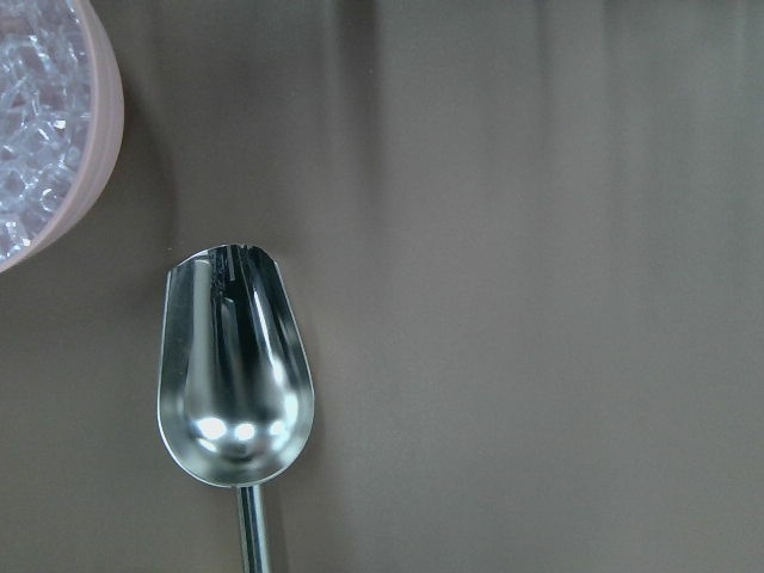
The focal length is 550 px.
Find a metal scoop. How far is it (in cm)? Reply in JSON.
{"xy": [234, 408], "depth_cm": 34.3}
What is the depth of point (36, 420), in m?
0.381
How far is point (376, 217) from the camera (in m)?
0.359
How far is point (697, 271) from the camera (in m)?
0.363
